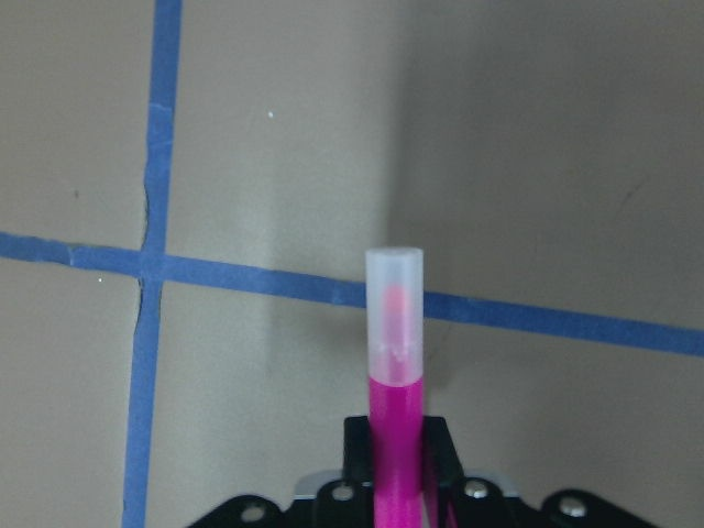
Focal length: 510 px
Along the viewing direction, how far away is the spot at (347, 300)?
19.8 cm.
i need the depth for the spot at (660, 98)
18.1 cm.
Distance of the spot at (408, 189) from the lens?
19.0 cm.
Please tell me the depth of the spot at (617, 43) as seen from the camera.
17.9 cm.
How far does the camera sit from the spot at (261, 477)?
21.0 cm.
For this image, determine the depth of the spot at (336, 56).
18.4 cm.
